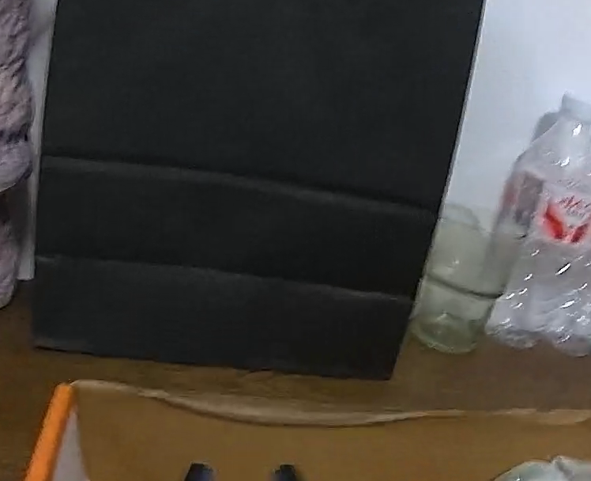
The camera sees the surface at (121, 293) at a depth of 363 millimeters.
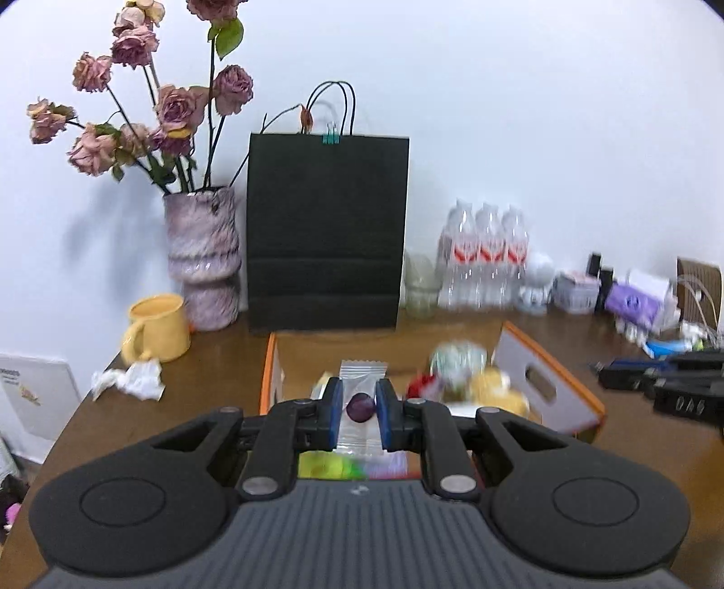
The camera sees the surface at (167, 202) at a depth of 457 millimeters.
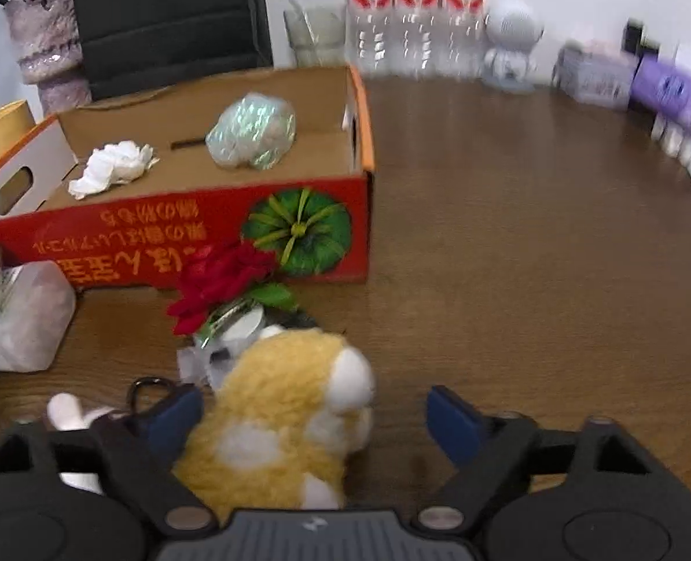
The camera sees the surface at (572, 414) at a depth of 178 millimeters.
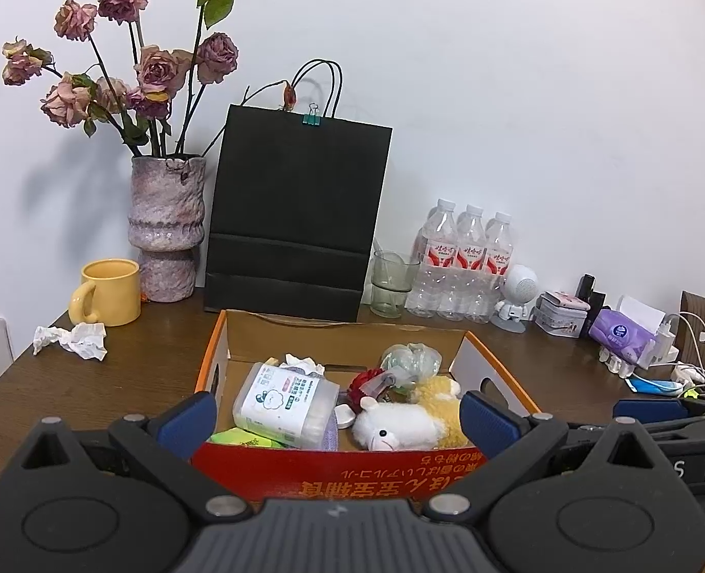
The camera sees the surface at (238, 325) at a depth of 451 millimeters.
